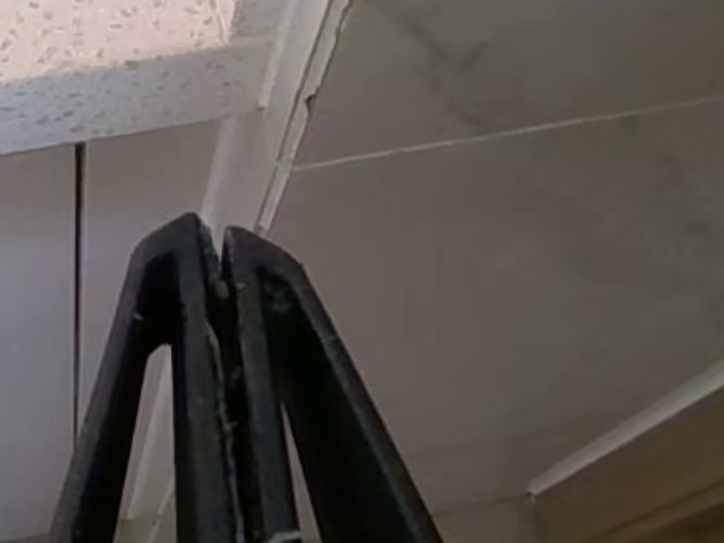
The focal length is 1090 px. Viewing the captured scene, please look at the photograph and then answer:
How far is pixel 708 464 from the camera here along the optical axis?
985 mm

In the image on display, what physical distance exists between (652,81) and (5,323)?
33.1cm

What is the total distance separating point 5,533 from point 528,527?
0.580 metres

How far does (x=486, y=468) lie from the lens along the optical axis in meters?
1.104

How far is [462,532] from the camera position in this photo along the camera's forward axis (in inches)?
49.17

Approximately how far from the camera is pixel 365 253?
47.1 centimetres

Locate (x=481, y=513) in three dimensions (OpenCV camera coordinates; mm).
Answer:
(124, 271, 1262)

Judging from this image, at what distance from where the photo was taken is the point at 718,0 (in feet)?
1.183

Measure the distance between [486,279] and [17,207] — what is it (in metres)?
0.238

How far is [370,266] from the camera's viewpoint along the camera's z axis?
493mm

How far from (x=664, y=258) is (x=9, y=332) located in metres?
0.349

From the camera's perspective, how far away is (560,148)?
0.431 meters

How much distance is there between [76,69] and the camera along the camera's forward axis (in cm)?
30.6

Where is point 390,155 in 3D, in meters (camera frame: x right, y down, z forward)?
(0.007, -0.041, 0.389)

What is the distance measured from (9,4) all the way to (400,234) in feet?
0.681

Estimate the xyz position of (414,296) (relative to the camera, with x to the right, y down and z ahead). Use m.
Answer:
(0.021, 0.012, 0.552)

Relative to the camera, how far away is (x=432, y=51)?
330 millimetres

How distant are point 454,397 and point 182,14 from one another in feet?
1.661
